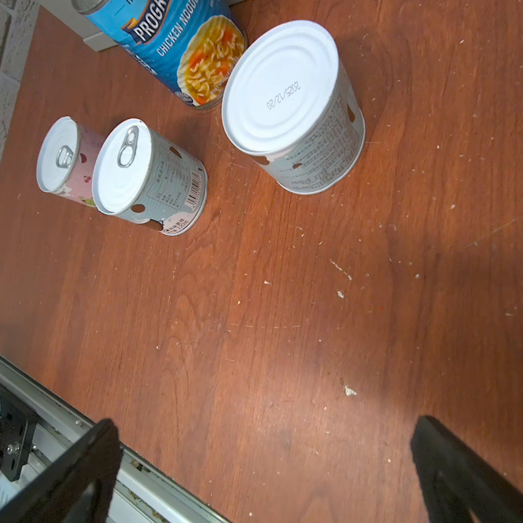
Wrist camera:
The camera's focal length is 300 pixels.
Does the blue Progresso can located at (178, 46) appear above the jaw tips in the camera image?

Yes.

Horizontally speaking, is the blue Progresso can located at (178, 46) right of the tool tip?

No.

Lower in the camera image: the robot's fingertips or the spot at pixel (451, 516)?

The spot at pixel (451, 516).

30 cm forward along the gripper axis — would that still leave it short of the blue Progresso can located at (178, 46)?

No.

